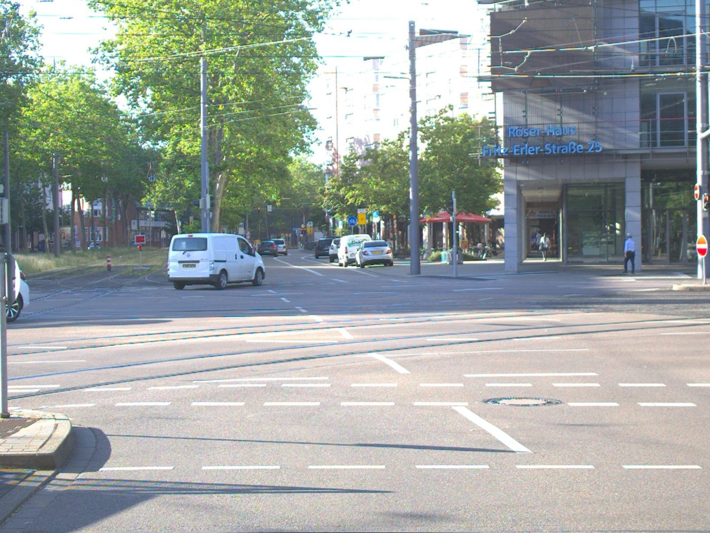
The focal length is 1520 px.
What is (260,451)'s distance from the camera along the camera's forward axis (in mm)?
11196

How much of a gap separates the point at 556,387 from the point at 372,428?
383cm

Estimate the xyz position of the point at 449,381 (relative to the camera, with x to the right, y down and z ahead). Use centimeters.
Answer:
(103, 125, 1660)

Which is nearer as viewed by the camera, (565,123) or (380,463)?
(380,463)

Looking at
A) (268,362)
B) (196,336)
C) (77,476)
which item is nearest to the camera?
(77,476)

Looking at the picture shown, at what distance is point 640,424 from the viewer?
42.3ft

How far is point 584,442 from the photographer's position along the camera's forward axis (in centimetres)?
1181

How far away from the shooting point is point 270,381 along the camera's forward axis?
1664 centimetres

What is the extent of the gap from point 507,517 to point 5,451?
12.2ft

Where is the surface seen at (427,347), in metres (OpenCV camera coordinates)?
(1.04, 1.16, 21.93)

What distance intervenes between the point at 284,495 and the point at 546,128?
54.8m

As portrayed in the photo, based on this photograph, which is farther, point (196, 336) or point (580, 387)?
point (196, 336)

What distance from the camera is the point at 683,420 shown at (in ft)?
43.1

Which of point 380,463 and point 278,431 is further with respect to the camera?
point 278,431

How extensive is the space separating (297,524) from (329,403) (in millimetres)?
6222

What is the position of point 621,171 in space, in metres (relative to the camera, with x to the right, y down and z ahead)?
(11.06, -3.90, 63.05)

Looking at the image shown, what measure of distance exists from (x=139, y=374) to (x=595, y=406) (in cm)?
620

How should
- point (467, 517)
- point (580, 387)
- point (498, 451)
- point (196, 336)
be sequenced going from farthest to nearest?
point (196, 336) → point (580, 387) → point (498, 451) → point (467, 517)

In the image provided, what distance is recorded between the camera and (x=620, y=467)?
10.5 metres

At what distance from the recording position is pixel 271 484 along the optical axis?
31.5 ft

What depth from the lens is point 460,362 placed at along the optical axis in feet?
61.8

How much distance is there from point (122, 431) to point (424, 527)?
4.59m

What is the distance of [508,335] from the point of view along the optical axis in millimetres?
24186
